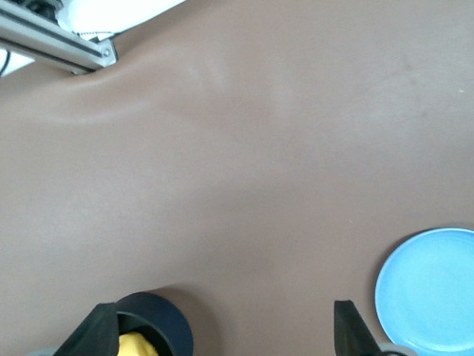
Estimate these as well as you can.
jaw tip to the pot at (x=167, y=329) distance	409 mm.
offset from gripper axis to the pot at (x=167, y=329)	Left: 104 mm, down: 205 mm.
